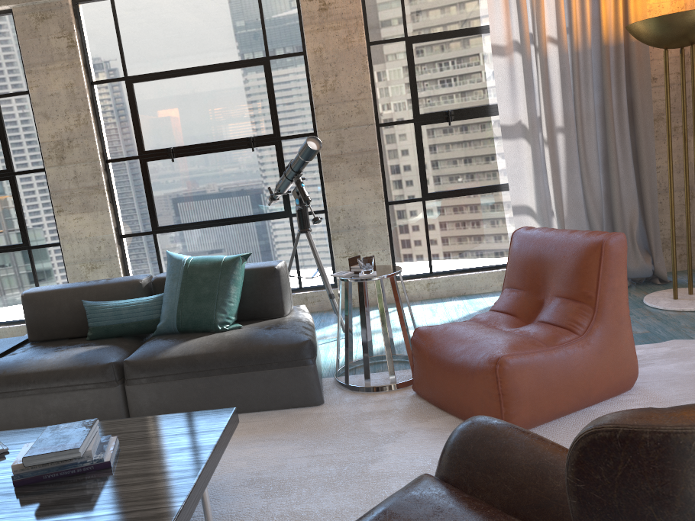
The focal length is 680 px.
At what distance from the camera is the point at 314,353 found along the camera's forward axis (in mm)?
3517

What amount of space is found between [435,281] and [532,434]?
383 cm

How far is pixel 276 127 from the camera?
5.43 meters

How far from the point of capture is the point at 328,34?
523cm

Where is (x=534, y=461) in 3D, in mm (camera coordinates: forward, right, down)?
(1613, 448, 482)

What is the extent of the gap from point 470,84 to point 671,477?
4.85 meters

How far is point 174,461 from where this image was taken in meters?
2.31

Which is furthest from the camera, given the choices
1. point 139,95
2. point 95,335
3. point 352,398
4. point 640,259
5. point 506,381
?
point 139,95

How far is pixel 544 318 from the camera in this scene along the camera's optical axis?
10.6ft

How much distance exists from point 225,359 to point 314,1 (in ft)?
9.97

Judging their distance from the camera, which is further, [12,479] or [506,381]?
[506,381]

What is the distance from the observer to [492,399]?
114 inches

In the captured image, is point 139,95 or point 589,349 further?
point 139,95

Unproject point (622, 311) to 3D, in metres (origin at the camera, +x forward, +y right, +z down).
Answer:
(3.12, 1.26, 0.24)

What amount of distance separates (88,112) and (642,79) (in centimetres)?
425

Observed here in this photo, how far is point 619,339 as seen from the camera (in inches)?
122

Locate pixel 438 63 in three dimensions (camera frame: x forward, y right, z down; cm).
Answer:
(530, 70, -153)

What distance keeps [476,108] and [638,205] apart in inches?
55.7

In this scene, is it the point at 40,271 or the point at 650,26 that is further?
the point at 40,271

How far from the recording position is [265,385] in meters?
3.49

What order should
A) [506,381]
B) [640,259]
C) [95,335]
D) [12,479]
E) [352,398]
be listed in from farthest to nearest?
1. [640,259]
2. [95,335]
3. [352,398]
4. [506,381]
5. [12,479]

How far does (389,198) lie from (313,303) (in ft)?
3.49

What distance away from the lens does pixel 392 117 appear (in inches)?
212
